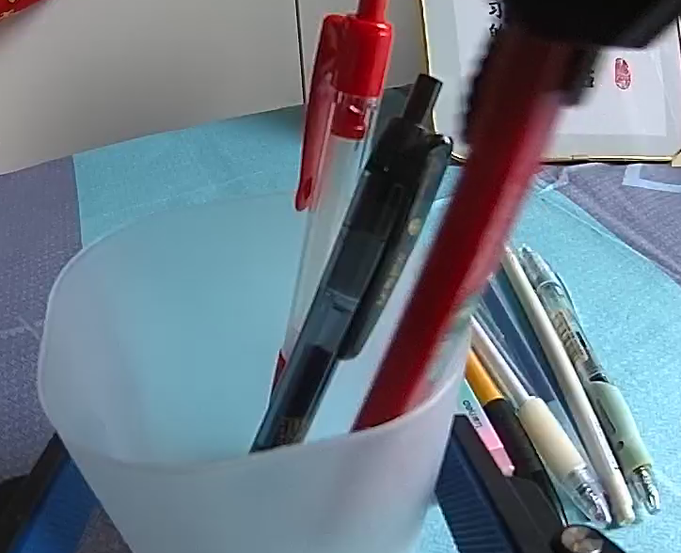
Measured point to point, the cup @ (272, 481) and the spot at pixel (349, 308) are 42 mm apart.
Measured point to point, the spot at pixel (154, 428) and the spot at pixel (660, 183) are 325 mm apart.
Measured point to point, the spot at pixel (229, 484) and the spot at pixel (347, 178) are 63 mm apart.
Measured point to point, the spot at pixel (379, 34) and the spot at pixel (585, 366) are 151 mm apart.
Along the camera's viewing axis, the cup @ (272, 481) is 72 mm out.
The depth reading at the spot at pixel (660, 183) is 321 mm.
